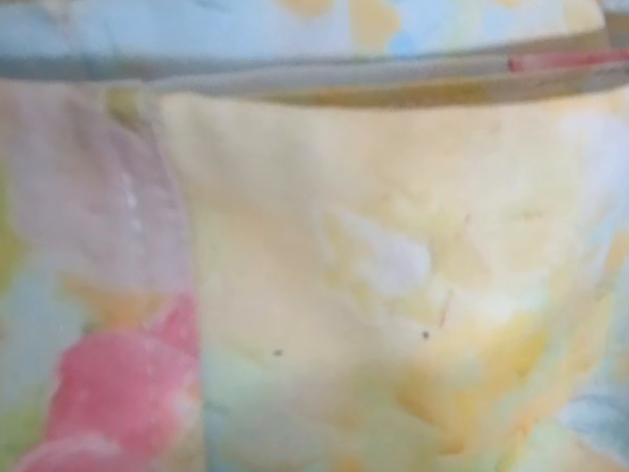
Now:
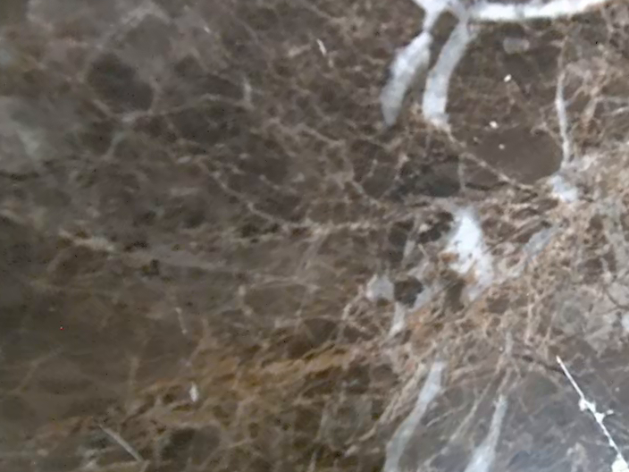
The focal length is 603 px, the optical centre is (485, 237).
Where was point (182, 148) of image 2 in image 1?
out of view
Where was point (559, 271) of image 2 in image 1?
out of view
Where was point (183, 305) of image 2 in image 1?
out of view
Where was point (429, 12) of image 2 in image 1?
out of view
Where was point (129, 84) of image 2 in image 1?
out of view
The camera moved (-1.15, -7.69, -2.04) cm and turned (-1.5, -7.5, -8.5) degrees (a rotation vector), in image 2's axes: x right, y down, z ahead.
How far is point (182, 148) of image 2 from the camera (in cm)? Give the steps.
In image 1: out of view, so can't triangulate
Depth by eye ~ 11.0 cm
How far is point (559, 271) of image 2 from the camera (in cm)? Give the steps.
In image 1: out of view, so can't triangulate
Depth by eye ~ 13.3 cm
